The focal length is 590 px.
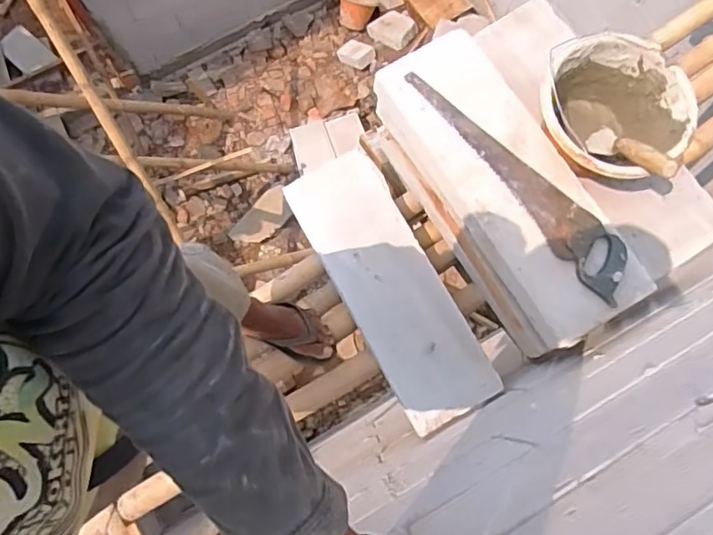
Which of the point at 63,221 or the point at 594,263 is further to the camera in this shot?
the point at 594,263

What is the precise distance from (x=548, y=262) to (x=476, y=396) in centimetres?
33.6

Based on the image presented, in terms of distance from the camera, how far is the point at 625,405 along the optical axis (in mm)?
666

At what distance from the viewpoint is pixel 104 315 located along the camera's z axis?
10.35 inches

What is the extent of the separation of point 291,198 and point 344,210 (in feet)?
0.43

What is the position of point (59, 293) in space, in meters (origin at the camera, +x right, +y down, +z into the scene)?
(-0.133, 0.011, 0.260)

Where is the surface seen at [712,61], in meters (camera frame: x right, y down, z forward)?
(0.942, -0.551, 1.593)

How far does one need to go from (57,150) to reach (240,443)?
0.16 meters

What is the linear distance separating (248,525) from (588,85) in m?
1.12

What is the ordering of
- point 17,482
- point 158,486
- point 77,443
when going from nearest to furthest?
point 17,482
point 77,443
point 158,486

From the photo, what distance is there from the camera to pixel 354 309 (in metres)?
1.30

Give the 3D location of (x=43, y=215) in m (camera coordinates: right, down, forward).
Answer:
(-0.129, -0.022, 0.236)

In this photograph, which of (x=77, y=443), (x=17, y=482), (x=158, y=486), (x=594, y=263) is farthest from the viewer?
(x=158, y=486)

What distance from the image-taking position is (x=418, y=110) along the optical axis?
3.745 feet

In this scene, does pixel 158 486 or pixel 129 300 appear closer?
pixel 129 300

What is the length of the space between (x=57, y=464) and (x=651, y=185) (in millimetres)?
1206

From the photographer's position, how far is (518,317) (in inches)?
47.10

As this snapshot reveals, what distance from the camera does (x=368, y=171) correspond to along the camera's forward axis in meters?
1.32

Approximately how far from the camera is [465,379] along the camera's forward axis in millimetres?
1258

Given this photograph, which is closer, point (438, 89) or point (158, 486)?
point (438, 89)

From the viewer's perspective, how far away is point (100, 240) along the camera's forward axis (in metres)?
0.26

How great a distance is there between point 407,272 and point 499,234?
259mm

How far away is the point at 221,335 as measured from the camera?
0.965ft
